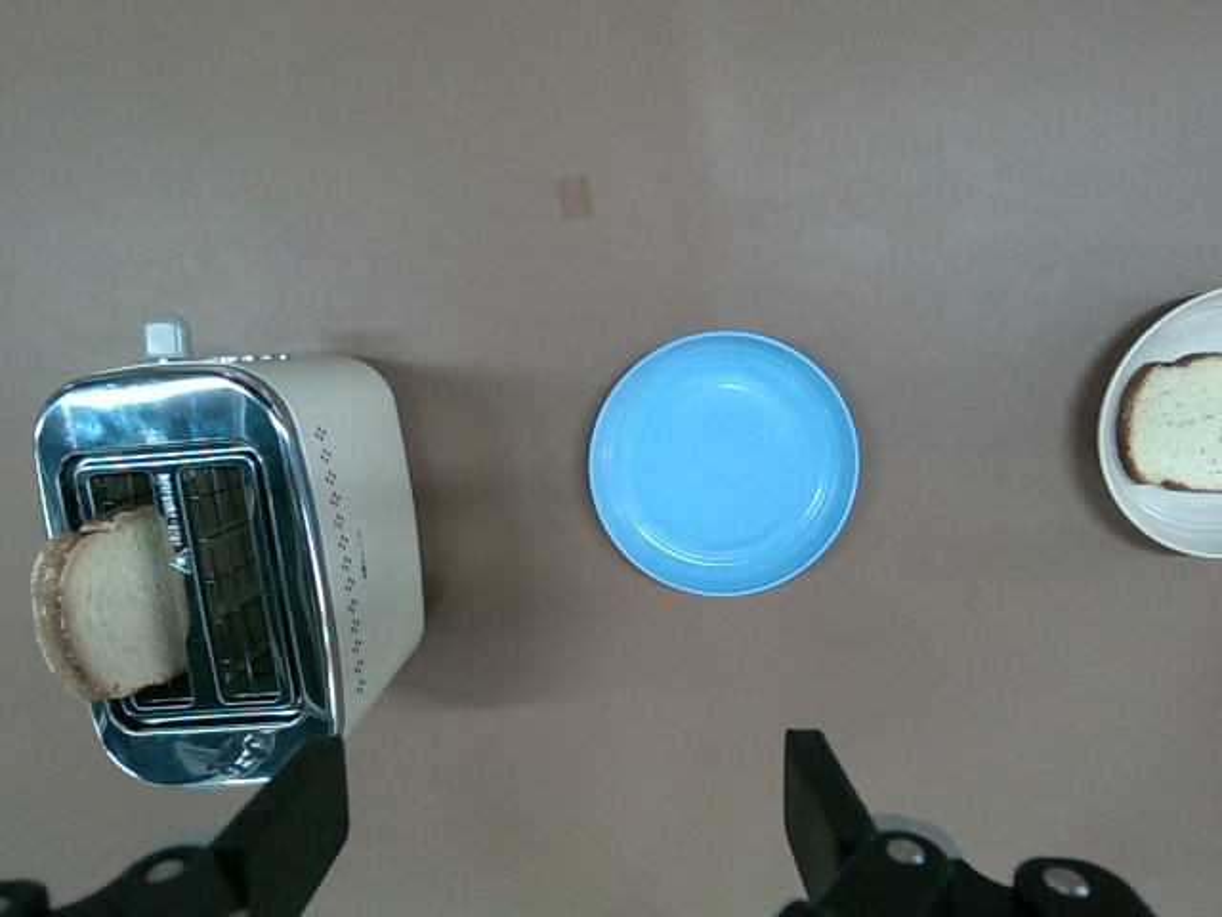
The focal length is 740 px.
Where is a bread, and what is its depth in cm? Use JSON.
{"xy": [111, 616], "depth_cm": 39.3}
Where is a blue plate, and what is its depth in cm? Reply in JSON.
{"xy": [722, 447], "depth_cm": 55.7}
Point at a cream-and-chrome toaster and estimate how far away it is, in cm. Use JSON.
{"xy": [270, 459], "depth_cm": 39.7}
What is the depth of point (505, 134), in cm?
53.5
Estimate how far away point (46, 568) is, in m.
0.37
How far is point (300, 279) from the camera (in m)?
0.56
